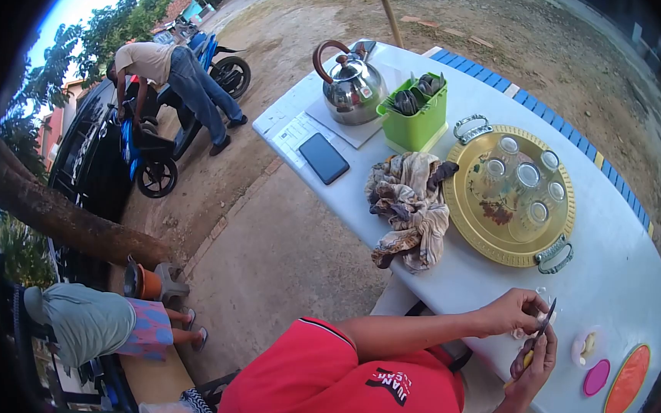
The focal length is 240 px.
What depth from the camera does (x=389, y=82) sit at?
22.91 inches

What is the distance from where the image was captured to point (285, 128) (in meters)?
0.719

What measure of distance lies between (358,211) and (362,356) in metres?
0.316

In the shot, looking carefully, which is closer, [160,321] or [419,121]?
[419,121]

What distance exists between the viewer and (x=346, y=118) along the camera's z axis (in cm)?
62.0

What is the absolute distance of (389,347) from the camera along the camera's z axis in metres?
0.309

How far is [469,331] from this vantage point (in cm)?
27.2

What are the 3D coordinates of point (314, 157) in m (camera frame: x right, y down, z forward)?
(-0.042, -0.130, 0.617)

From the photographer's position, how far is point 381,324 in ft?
1.040

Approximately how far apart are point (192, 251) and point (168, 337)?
2.526 feet

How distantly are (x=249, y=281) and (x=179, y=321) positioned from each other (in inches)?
33.07

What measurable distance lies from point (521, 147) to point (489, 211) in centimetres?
19.1

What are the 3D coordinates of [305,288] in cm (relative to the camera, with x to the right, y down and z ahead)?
(-13.8, 43.3, 119.3)

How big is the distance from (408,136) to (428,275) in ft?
0.944

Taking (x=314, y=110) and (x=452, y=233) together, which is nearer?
(x=452, y=233)

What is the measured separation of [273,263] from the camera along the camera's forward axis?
132.0cm

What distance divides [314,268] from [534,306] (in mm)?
1054

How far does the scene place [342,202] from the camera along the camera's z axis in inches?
21.91

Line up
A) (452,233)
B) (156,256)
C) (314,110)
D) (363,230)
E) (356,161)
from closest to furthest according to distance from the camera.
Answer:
(452,233) < (363,230) < (356,161) < (314,110) < (156,256)

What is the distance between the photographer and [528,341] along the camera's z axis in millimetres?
235

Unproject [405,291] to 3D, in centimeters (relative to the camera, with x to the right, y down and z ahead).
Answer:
(18.8, 21.8, 55.1)

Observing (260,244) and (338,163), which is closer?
(338,163)

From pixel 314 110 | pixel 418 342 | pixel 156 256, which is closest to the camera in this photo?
pixel 418 342
